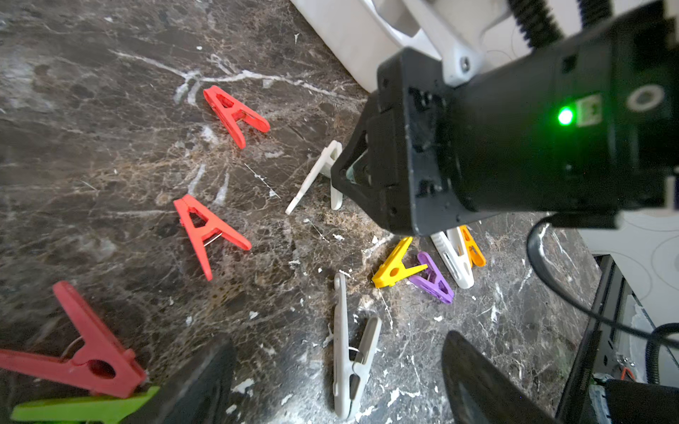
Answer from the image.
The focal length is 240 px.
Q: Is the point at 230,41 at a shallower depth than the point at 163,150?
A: no
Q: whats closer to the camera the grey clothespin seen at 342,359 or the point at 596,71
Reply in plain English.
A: The closer one is the point at 596,71.
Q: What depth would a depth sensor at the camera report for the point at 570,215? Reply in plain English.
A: Looks like 79 mm.
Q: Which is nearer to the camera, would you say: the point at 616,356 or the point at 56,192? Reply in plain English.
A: The point at 56,192, it seems.
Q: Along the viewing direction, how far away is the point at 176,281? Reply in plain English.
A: 133 mm.
